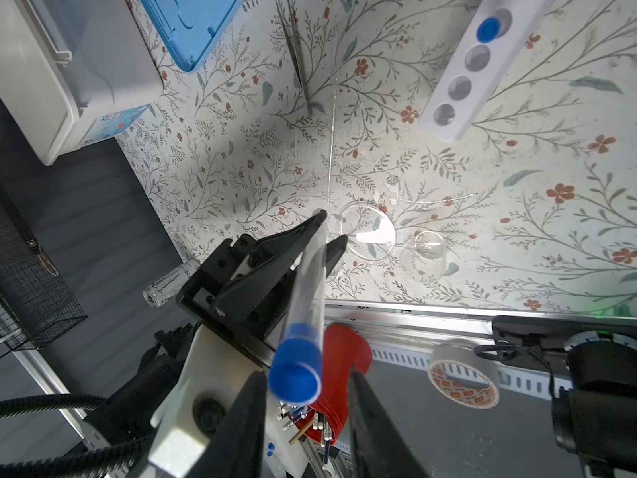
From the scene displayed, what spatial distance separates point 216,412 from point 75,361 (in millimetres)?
776

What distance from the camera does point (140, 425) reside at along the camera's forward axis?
0.579 ft

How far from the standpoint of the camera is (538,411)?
38.8cm

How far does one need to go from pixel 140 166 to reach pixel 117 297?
33.9 centimetres

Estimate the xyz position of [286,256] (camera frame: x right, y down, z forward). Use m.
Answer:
(-0.020, 0.009, 0.155)

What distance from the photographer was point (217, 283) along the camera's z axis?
189 mm

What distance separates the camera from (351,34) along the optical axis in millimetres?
296

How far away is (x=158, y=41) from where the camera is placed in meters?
0.453

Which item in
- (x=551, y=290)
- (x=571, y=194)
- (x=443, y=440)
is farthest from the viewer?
(x=443, y=440)

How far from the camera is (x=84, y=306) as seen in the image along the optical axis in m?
0.655

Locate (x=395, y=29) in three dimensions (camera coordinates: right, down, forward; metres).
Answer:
(0.078, -0.202, 0.275)

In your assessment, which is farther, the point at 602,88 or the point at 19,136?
the point at 19,136

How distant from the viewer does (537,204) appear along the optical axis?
0.281 m

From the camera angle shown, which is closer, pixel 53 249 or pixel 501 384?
pixel 501 384

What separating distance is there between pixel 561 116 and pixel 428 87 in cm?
11.7

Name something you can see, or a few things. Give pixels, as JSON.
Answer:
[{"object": "clear test tube", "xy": [305, 290]}]

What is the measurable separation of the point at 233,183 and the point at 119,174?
1.427 ft

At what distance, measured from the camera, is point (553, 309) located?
31.9 centimetres
